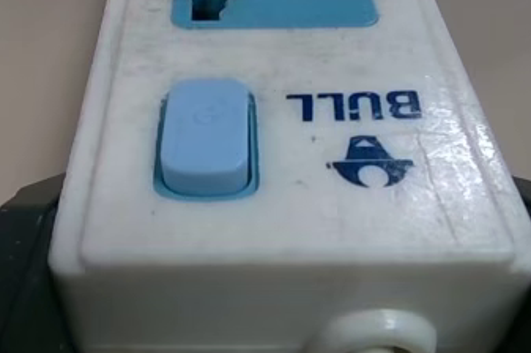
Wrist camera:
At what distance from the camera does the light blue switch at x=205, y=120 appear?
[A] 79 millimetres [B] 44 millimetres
A
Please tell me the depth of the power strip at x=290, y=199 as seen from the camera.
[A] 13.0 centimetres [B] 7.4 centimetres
B
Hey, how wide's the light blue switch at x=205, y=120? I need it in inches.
0.4 inches.
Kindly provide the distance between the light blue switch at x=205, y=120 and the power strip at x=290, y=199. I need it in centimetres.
1.5 centimetres.
